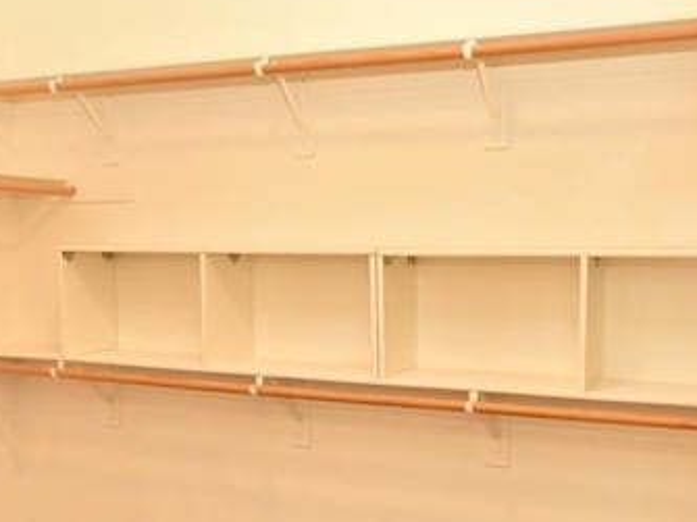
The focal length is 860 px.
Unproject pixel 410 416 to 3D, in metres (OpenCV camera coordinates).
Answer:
(0.20, 0.50, 2.72)

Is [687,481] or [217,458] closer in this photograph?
[687,481]

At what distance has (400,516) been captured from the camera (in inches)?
108

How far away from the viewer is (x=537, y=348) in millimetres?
2549

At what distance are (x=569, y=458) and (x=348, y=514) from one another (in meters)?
0.76

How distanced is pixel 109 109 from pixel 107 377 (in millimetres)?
993

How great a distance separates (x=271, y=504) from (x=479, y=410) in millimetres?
957

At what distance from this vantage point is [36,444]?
3.38 metres

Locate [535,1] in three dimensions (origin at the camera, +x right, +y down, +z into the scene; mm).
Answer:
(542, -749, 2537)

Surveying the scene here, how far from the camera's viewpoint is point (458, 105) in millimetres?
2634

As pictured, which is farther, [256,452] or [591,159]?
[256,452]

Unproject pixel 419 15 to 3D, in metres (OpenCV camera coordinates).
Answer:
(0.22, -0.75, 2.68)

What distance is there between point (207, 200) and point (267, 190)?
9.6 inches

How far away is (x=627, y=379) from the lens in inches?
95.8

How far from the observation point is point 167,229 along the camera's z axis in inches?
122

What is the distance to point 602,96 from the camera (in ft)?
8.08

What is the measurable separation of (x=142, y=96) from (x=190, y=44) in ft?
0.89

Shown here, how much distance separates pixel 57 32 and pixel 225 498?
183cm

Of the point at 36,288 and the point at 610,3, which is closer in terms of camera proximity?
the point at 610,3

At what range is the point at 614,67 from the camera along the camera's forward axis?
2441 mm

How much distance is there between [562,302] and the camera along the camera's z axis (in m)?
2.51
